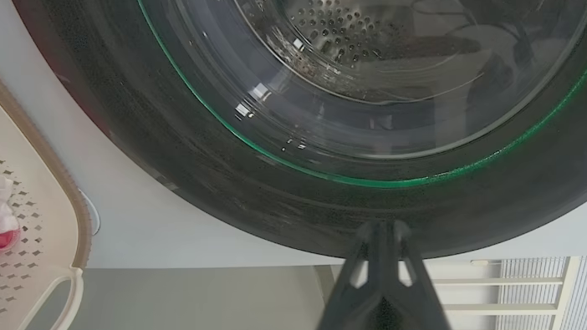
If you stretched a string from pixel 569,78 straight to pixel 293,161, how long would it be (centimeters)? Roughly 23.3 centimeters
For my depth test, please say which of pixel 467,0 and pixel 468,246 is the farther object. Pixel 468,246
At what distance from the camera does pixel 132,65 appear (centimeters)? Roughly 33.6 centimeters
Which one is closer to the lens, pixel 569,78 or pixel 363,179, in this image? Pixel 569,78
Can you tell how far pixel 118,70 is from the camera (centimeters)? Roughly 33.7 centimeters
